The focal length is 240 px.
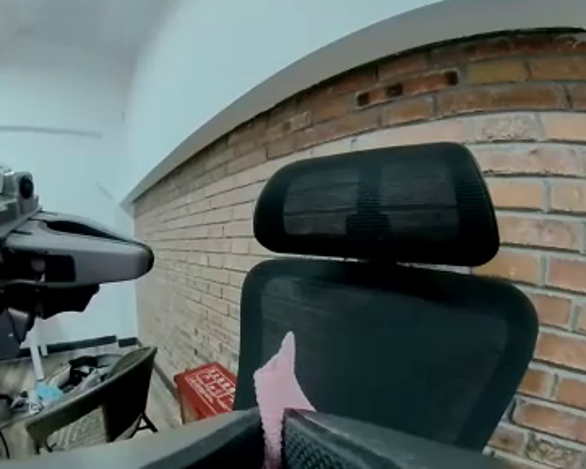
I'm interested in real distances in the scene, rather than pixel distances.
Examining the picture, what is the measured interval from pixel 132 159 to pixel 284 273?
208.9 centimetres

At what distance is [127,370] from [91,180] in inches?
105.76

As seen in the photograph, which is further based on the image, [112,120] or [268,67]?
[112,120]

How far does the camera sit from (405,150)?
1.284 feet

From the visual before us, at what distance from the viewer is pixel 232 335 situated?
38.35 inches

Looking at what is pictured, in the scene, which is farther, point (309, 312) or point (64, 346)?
point (64, 346)

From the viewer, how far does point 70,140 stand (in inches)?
84.92

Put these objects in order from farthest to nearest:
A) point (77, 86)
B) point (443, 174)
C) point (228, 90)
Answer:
point (77, 86), point (228, 90), point (443, 174)

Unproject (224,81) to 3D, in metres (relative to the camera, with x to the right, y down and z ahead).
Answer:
(-0.242, -0.581, 0.854)

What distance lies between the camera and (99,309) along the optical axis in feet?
7.303

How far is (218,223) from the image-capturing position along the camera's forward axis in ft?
3.760

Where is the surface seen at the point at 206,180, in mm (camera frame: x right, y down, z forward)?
(-449, -294, 1261)

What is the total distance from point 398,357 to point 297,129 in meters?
0.739

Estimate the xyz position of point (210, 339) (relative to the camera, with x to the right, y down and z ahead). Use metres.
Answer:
(-0.420, 0.528, 1.113)

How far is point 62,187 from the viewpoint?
82.09 inches

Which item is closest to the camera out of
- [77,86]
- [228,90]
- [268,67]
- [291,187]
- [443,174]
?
[443,174]

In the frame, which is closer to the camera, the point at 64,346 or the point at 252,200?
the point at 252,200

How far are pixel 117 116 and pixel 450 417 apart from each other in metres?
3.744

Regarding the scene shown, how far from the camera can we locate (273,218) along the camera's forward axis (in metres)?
0.470

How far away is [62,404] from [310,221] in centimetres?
84.6

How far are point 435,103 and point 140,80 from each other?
9.020 feet

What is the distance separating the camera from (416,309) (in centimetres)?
42.7

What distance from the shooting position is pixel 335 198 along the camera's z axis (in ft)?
1.429
